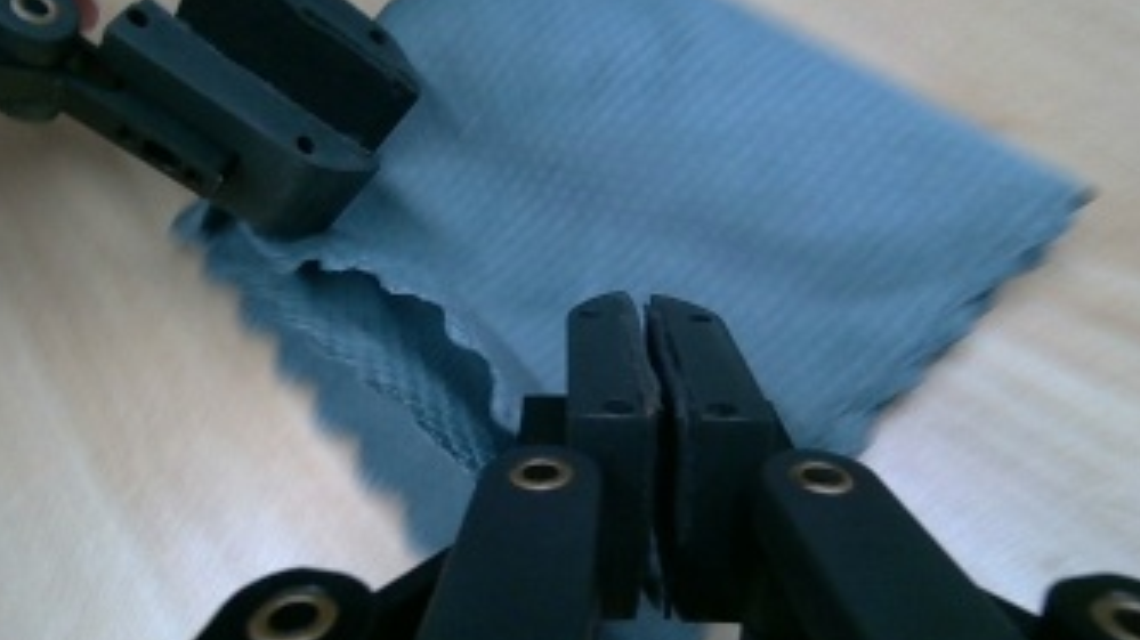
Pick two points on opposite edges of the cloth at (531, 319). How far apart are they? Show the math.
Physical size ~ 11.1 cm
Endpoints: (374, 477), (810, 41)
Size in the image = sqrt((810 - 374)**2 + (477 - 41)**2) = 617 px
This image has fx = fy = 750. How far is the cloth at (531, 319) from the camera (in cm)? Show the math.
Distance from the camera = focal length * physical size / size in the image = 750 * 11.1 / 617 = 13.5 cm
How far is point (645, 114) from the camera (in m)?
0.13
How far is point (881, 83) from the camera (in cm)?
13.2
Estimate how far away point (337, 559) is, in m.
0.12
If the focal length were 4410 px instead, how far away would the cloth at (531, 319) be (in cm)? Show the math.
Distance from the camera = focal length * physical size / size in the image = 4410 * 11.1 / 617 = 79.3 cm
